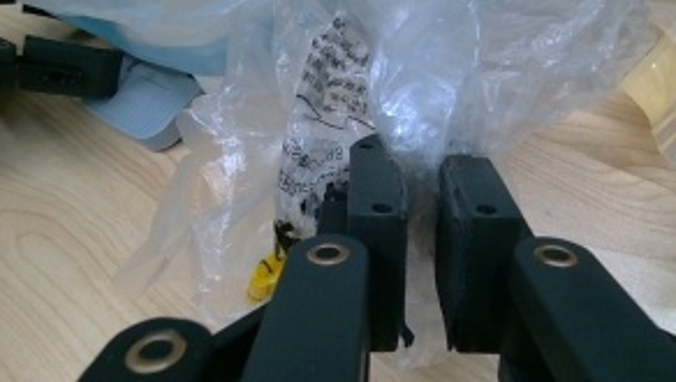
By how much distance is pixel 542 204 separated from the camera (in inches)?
7.28

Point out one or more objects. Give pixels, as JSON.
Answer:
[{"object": "crumpled clear plastic bag", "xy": [438, 33]}]

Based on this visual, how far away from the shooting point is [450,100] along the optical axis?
99mm

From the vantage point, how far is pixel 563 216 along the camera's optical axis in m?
0.181

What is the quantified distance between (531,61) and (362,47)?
37 millimetres

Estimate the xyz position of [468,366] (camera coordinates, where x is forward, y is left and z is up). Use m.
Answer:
(0.161, -0.042, -0.056)

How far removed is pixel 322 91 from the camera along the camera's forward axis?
0.110 meters

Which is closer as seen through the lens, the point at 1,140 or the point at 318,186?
the point at 318,186

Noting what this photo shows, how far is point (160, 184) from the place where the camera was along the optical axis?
9.03 inches

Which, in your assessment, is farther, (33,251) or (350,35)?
(33,251)

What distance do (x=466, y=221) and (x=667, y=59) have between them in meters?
0.159

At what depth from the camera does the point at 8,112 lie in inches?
11.02

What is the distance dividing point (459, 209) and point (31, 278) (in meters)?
0.202

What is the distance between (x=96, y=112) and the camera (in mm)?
251

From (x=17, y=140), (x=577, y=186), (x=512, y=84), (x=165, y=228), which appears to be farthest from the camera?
(x=17, y=140)

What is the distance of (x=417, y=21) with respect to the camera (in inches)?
4.13

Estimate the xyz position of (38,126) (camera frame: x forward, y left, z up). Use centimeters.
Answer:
(26.8, 15.5, 3.4)

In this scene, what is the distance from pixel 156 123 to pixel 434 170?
0.564 ft
